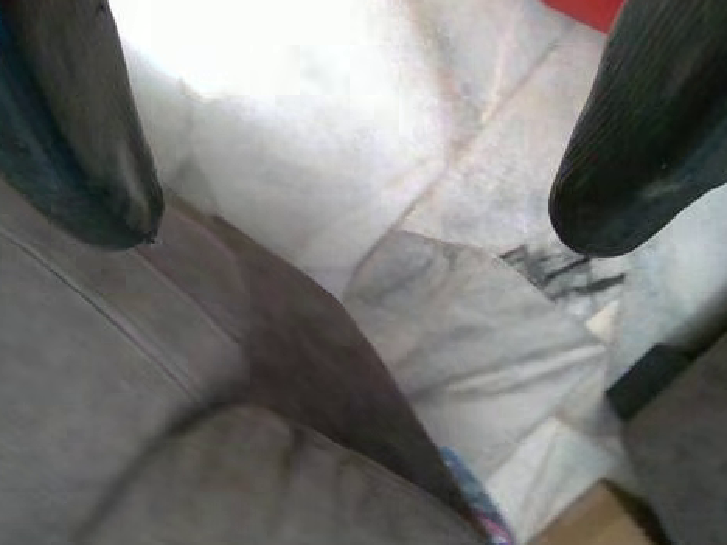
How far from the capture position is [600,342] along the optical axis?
3.085ft

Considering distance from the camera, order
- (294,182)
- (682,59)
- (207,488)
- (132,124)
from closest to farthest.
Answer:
(682,59) < (132,124) < (207,488) < (294,182)

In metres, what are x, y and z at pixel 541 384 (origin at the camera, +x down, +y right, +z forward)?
(0.173, 0.275, 0.949)

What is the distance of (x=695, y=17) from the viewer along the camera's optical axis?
0.064 m

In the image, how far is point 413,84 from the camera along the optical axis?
0.692 m

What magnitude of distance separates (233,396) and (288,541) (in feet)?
0.329

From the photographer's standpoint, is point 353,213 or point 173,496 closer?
point 173,496

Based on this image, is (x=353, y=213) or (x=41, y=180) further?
(x=353, y=213)

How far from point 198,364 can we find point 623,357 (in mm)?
794

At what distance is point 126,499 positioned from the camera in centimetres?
30.5

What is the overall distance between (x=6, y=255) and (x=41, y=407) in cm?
7.6

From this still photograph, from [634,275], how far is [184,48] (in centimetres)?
67.9

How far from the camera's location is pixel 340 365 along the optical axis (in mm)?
489

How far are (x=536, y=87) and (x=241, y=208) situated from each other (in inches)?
14.97

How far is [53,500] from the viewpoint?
0.989 ft

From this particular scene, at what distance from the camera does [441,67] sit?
27.16 inches

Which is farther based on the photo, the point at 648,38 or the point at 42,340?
the point at 42,340

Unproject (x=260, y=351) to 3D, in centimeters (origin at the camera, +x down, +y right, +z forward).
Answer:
(5.0, -6.6, 38.7)

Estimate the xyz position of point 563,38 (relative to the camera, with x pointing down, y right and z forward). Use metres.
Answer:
(-0.275, 0.234, 0.711)

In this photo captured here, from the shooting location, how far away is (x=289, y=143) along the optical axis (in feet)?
2.258

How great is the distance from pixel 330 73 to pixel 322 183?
126mm

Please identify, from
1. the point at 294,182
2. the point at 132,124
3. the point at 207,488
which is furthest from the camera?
the point at 294,182

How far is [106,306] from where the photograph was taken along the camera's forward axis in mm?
314
